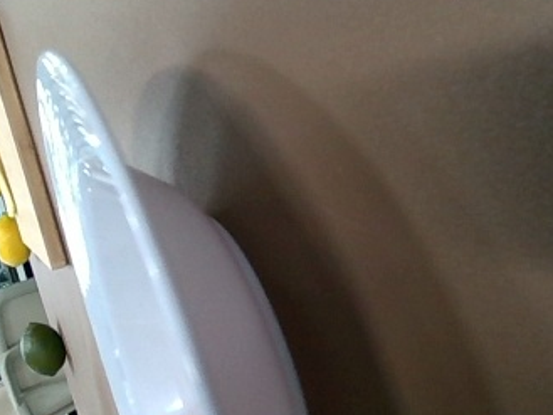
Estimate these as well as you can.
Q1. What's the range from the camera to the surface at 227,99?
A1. About 18.4 cm

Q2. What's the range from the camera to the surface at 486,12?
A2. About 9.4 cm

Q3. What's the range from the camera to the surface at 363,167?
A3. About 13.1 cm

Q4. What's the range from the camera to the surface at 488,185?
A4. About 10.1 cm

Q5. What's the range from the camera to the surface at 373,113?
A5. About 12.4 cm

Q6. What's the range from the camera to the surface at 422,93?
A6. About 11.0 cm

